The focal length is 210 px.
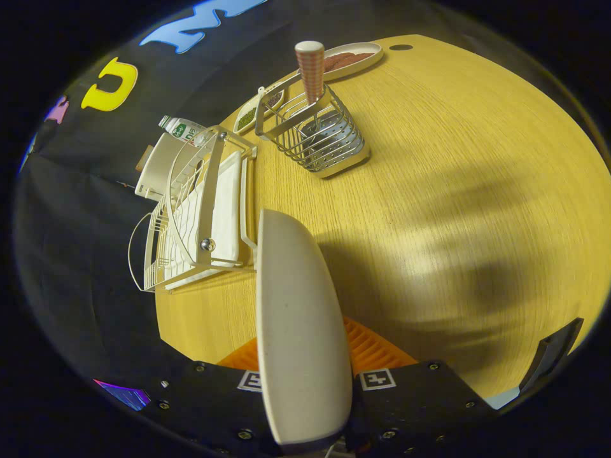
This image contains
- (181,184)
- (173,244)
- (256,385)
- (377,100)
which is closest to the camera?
(256,385)

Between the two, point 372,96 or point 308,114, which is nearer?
point 308,114

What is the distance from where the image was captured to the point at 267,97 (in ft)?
0.600

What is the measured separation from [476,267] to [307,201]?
0.619ft

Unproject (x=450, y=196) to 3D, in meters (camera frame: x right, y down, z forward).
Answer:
(0.122, -0.033, 0.144)

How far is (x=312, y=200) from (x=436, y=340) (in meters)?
0.204

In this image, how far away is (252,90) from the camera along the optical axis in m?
0.512

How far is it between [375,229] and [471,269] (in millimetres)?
94

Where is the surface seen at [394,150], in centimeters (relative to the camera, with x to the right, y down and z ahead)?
(9.1, -9.5, 18.9)

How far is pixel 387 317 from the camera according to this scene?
0.492 ft

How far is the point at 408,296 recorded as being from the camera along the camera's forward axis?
0.145 metres

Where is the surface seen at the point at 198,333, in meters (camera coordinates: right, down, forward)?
(-0.228, 0.246, 0.341)

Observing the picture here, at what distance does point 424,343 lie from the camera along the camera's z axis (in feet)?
0.402

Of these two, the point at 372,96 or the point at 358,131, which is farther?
the point at 372,96

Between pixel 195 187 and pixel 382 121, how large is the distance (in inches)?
16.64

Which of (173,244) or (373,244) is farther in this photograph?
(173,244)

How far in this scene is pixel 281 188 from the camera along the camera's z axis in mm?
274

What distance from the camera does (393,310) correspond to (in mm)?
149

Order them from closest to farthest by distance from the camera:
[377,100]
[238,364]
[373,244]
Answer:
[238,364], [373,244], [377,100]

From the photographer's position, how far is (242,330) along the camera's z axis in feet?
0.839

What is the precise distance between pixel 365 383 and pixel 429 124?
0.838 ft

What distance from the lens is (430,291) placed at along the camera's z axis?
0.440 ft

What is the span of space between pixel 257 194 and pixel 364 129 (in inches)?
7.21
